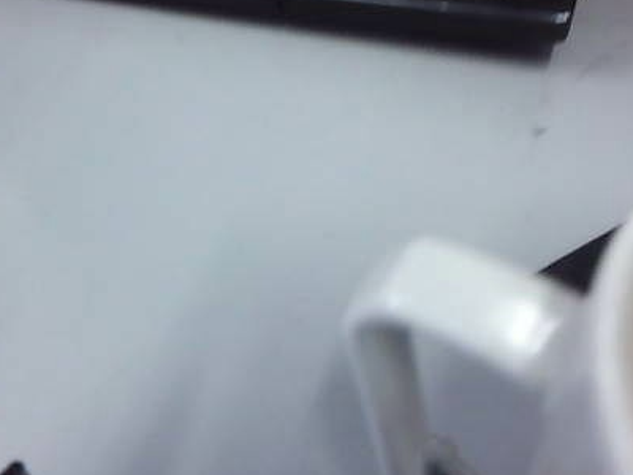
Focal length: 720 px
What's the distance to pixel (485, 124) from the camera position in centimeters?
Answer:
About 25.8 cm
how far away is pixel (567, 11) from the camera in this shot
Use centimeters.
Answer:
About 24.5 cm
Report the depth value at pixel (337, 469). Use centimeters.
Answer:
About 19.4 cm
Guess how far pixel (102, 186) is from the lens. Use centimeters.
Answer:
About 25.9 cm
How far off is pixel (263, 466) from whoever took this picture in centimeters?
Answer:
About 19.6 cm
